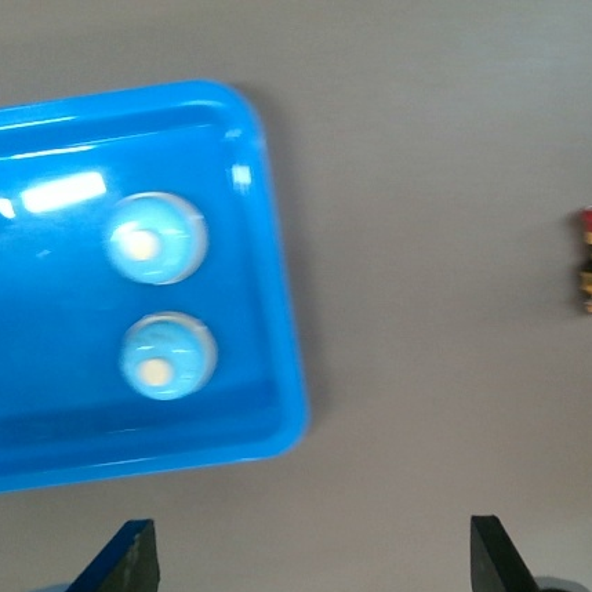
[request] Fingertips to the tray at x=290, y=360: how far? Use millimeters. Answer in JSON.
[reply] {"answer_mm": 219}
